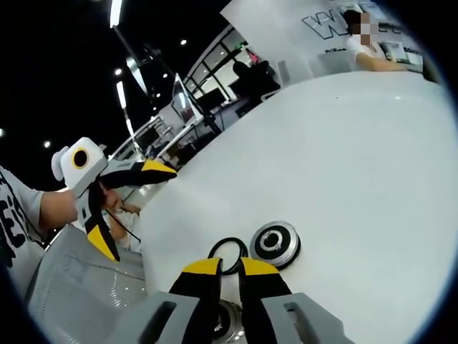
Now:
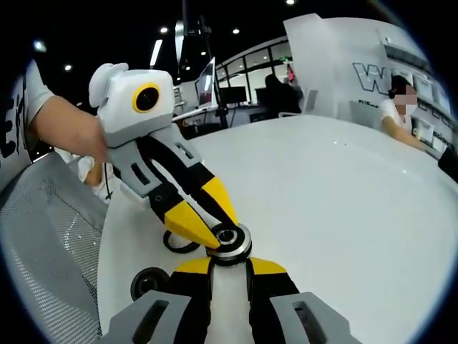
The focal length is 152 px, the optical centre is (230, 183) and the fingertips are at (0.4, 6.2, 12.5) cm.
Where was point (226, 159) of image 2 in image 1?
[228, 165]
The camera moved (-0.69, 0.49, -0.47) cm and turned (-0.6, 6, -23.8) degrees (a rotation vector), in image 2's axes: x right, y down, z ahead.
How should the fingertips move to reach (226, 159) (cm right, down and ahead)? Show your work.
Match in image 1: (228, 165)
Lens distortion: small
Without the rotation = (228, 165) rotated by (0.6, -6, 23.8) degrees = (220, 161)
Parallax in x = 220 - 226 = -6 px, too small to triangulate
Depth by eye: about 34.3 cm
Right of the camera = (x - centre x) * depth / focal length = (226 - 230) * 34.3 / 152 = -0.9 cm
Down from the camera = (y - centre y) * depth / focal length = (159 - 183) * 34.3 / 152 = -5.4 cm
Offset = (right, down, depth) - fingertips = (-0.9, -5.4, 34.3) - (0.4, 6.2, 12.5) = (-1.3, -11.6, 21.8) cm
Between the fingers? no
